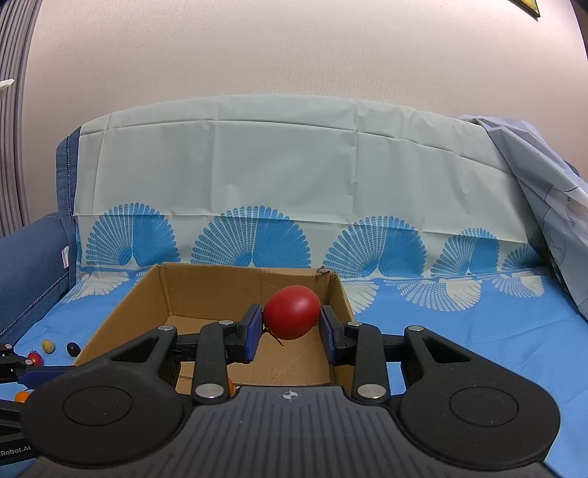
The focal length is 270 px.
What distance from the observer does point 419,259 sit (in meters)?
0.640

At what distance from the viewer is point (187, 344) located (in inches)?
3.48

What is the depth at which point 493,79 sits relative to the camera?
0.670m

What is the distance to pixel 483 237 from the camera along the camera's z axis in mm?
642

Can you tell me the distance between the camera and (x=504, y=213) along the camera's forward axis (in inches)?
24.95

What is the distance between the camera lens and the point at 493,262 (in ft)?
2.193

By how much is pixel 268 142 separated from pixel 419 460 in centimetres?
61.1

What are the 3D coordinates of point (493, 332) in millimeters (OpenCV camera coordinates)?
(411, 172, 426)

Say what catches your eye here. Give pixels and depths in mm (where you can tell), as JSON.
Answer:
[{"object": "blue fan-patterned bed sheet", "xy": [459, 330], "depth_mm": 445}, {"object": "smooth red egg-shaped fruit", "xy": [291, 310], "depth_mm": 128}, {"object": "small yellow fruit", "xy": [47, 347]}]

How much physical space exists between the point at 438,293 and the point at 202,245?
0.555m

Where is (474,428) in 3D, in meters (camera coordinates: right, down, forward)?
(0.038, 0.037, 0.037)

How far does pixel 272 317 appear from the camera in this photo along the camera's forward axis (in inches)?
5.14

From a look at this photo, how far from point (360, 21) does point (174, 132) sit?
650mm

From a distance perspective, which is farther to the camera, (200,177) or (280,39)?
(280,39)

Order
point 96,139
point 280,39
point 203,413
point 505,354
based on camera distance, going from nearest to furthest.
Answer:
point 203,413
point 505,354
point 96,139
point 280,39

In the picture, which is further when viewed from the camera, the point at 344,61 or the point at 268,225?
the point at 344,61

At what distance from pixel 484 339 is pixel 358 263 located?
340 millimetres

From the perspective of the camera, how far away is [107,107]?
0.645 meters
